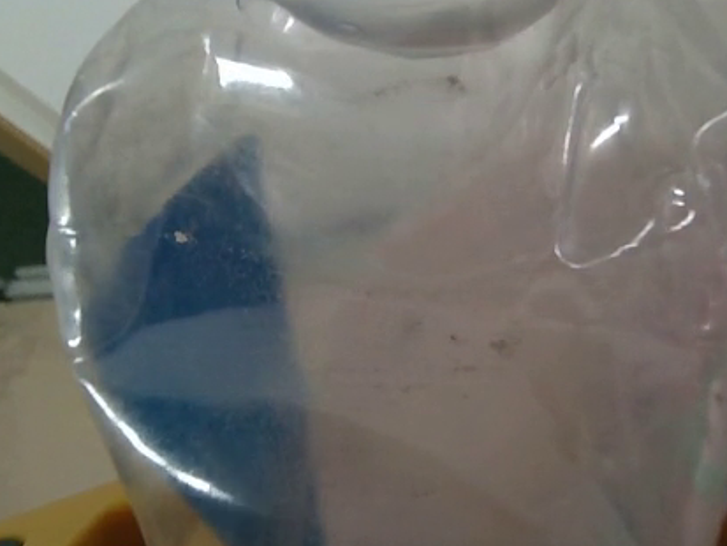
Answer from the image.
Q: Quick check: how far is point (423, 506) from point (62, 437)? Use centimeters. Number only.
A: 75
Q: Looking at this photo, would you say point (504, 451) is nearer to the camera than point (60, 511)? Yes or no?
A: Yes.
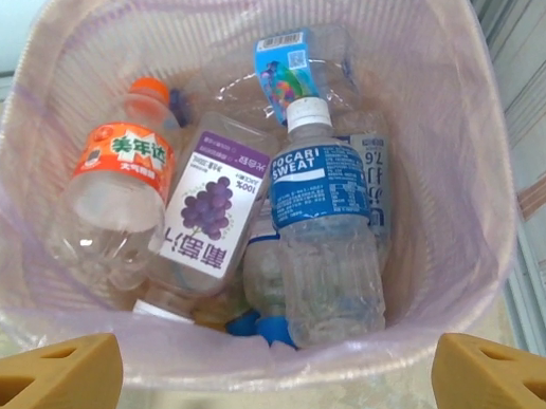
Q: Quick check: how far is point (415, 15) from point (450, 142)? Use centimeters. Number only.
A: 9
Q: Looking at this photo, would you say point (450, 142) is nearer to the camera than point (382, 231)? Yes or no?
A: Yes.
